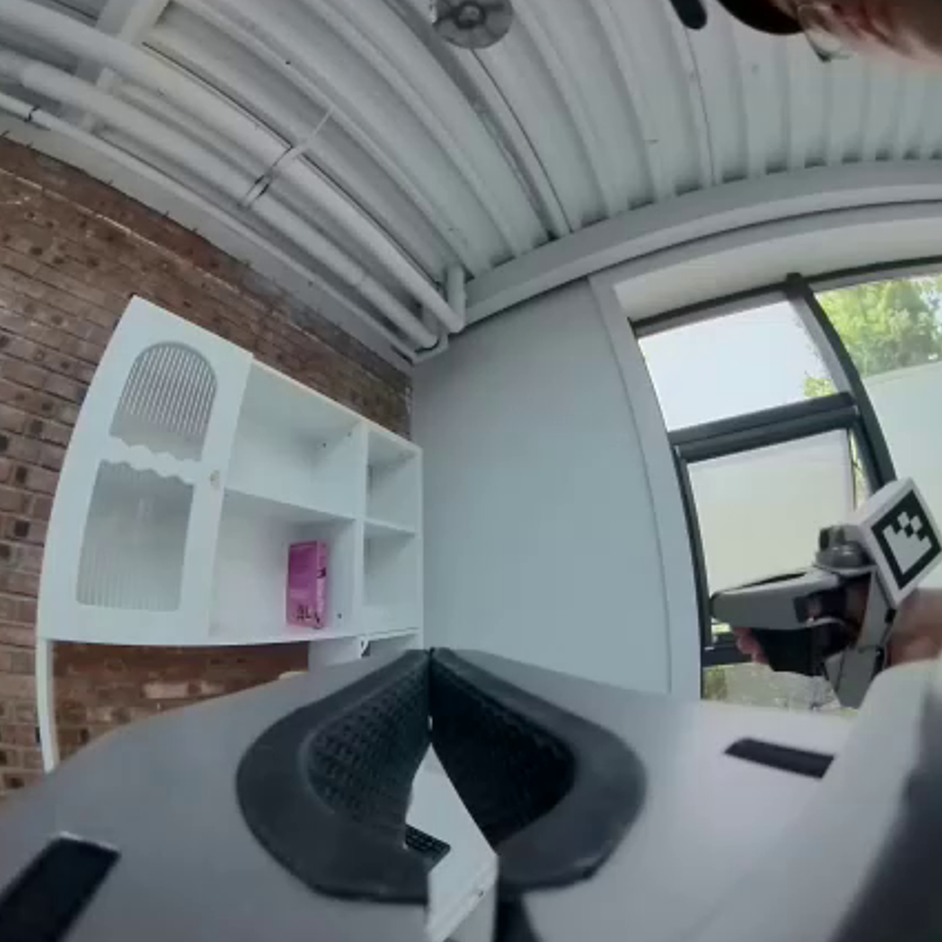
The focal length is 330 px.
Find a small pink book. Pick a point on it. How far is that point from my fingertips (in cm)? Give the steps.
Where the fingertips would meet: at (454, 650), depth ≈ 11.0 cm
Small pink book: at (306, 586), depth ≈ 89.5 cm
Forward = object depth - fingertip depth = 89.5 - 11.0 = 78.5 cm
Right of the fingertips ≈ -36.0 cm
Down from the fingertips ≈ 19.8 cm
Straight-line distance = √(forward² + right² + down²) = √(78.5² + (-36.0)² + 19.8²) = 88.6 cm
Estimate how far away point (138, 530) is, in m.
0.475
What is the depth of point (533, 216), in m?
1.244
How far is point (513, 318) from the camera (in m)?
1.534
